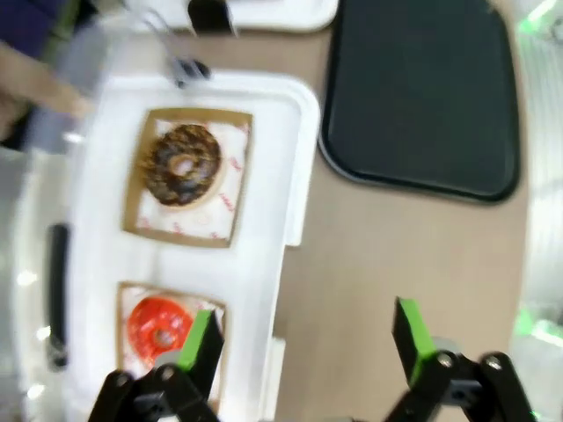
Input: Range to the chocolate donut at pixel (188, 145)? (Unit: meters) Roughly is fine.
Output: 0.33 meters
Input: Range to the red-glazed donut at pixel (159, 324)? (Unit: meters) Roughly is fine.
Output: 0.31 meters
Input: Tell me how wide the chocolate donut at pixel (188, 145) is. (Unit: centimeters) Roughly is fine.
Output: 9 centimeters
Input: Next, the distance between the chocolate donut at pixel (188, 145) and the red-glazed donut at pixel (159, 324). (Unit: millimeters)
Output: 194 millimeters
